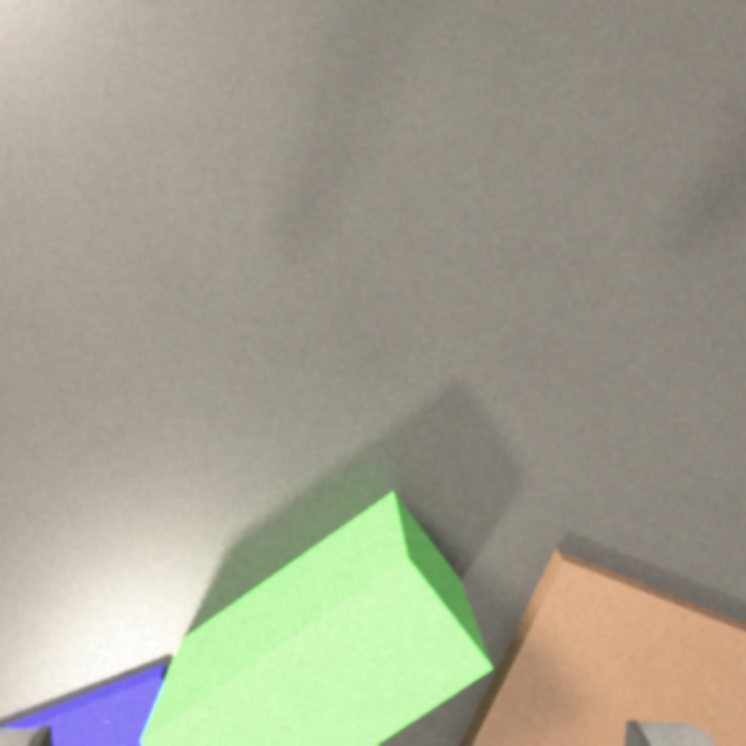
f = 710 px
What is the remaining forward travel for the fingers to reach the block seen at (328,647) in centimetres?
3.9

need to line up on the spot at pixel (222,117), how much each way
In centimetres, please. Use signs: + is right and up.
[-2.2, +7.8]

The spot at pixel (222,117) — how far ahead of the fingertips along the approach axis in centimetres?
7.6

